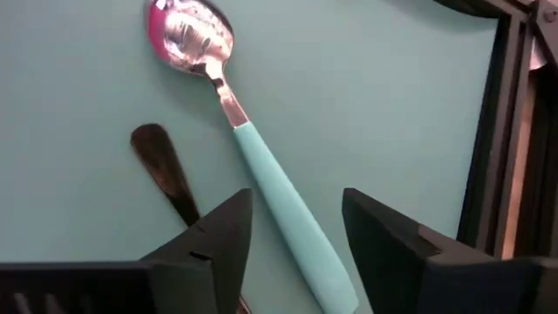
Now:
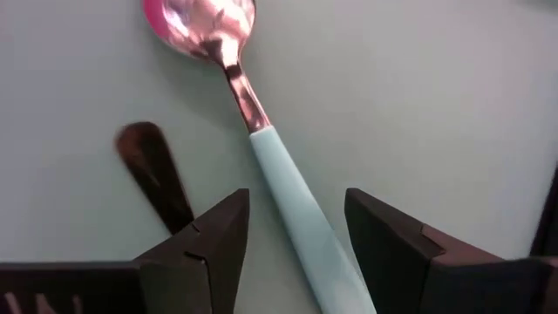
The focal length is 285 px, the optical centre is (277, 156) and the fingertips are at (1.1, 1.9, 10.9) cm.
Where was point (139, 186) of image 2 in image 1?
[152, 180]
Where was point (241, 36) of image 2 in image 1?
[223, 58]
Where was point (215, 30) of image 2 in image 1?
[204, 55]
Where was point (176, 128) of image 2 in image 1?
[178, 129]
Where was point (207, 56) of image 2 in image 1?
[198, 73]
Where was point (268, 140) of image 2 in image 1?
[248, 134]
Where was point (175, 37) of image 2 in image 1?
[174, 61]
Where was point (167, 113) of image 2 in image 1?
[169, 117]
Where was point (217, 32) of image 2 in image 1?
[205, 56]
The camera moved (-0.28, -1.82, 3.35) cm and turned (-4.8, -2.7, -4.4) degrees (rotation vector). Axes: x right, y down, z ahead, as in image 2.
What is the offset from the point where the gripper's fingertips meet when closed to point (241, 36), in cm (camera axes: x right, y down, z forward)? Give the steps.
Match in image 1: (223, 58)
Lens distortion: small
Without the rotation = (223, 58) rotated by (4.8, 2.7, 4.4) degrees = (244, 28)
Shift in y = 28 - 36 = -8 px, too small to triangulate
Depth ≈ 10.8 cm
Right of the camera = (x - centre x) · depth / focal length = (241 - 277) · 10.8 / 285 = -1.4 cm
Down from the camera = (y - centre y) · depth / focal length = (36 - 156) · 10.8 / 285 = -4.5 cm
From the fingertips = (right, down, depth) - fingertips = (-1.4, -4.5, 10.8) - (1.1, 1.9, 10.9) = (-2.5, -6.4, -0.1) cm
Is that point where the fingertips would close? no
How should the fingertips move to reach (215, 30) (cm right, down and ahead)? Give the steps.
Match in image 1: (204, 55)
Lens distortion: small, but the parallax is too slight for a reliable depth
Depth ≈ 10.5 cm
Right of the camera = (x - centre x) · depth / focal length = (215 - 277) · 10.5 / 285 = -2.3 cm
Down from the camera = (y - centre y) · depth / focal length = (30 - 156) · 10.5 / 285 = -4.6 cm
From the fingertips = (right, down, depth) - fingertips = (-2.3, -4.6, 10.5) - (1.1, 1.9, 10.9) = (-3.4, -6.5, -0.4) cm
Is that point where the fingertips would close? no
